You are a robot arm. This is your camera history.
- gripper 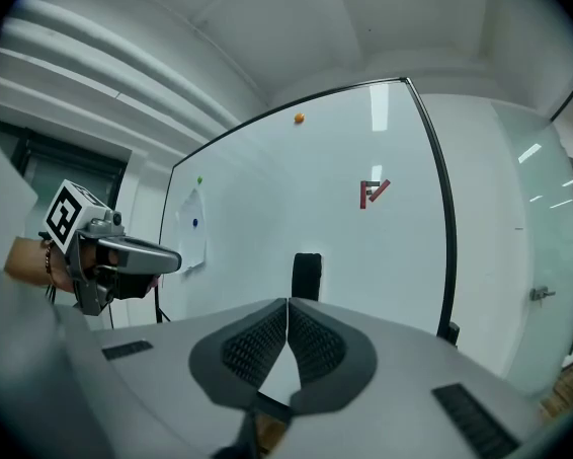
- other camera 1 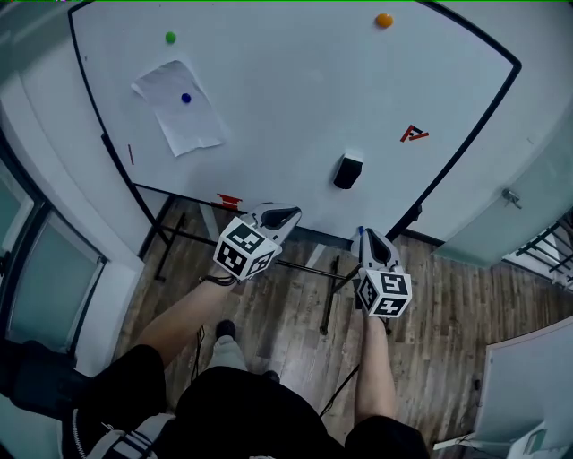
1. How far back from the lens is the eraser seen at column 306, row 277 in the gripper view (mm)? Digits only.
309
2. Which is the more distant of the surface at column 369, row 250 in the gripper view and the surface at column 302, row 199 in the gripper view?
surface at column 302, row 199 in the gripper view
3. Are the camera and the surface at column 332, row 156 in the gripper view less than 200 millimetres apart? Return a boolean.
false
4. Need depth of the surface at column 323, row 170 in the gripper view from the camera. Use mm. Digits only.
325
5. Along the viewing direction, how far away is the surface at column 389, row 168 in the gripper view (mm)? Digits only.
256
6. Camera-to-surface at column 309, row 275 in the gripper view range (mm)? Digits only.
307
